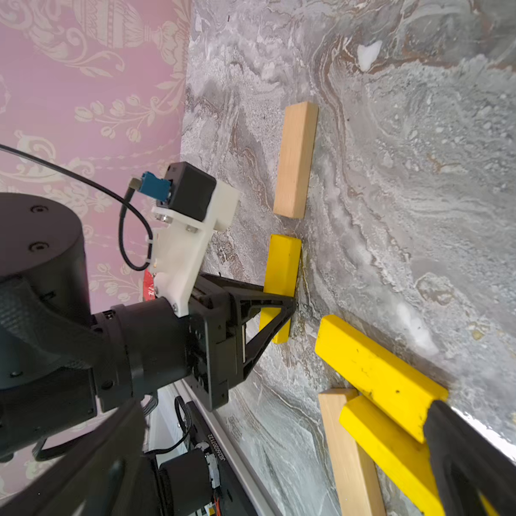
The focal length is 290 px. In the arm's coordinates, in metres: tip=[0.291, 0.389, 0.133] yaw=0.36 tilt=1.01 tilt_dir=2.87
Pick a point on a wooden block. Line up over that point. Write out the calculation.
Wooden block: at (296, 160)
Going straight down, the gripper lands at: (444, 356)
Offset right in the image ≈ -0.106 m
Offset up in the image ≈ 0.133 m
Image right, in the arm's axes = (cos(yaw), sin(yaw)) = (cos(0.36), sin(0.36)) = (0.936, 0.352)
Image up, in the arm's axes = (-sin(yaw), cos(yaw)) = (-0.352, 0.936)
Move = offset right × image right + offset up × image up = -0.106 × (0.936, 0.352) + 0.133 × (-0.352, 0.936) = (-0.146, 0.087) m
New position = tip + move = (0.291, 0.389) + (-0.146, 0.087) = (0.145, 0.476) m
Length of the move = √((-0.146)² + 0.087²) = 0.170 m
Lined up before the move (within 0.02 m)? 0.170 ≥ 0.02, so no
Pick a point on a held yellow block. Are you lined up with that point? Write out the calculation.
Held yellow block: at (281, 267)
Going straight down, the gripper lands at: (444, 356)
Offset right in the image ≈ -0.130 m
Offset up in the image ≈ 0.048 m
Image right, in the arm's axes = (cos(yaw), sin(yaw)) = (cos(0.36), sin(0.36)) = (0.936, 0.352)
Image up, in the arm's axes = (-sin(yaw), cos(yaw)) = (-0.352, 0.936)
Move = offset right × image right + offset up × image up = -0.130 × (0.936, 0.352) + 0.048 × (-0.352, 0.936) = (-0.139, -0.001) m
New position = tip + move = (0.291, 0.389) + (-0.139, -0.001) = (0.152, 0.388) m
Length of the move = √((-0.139)² + (-0.001)²) = 0.139 m
Lined up (within 0.02 m)? 0.139 ≥ 0.02, so no
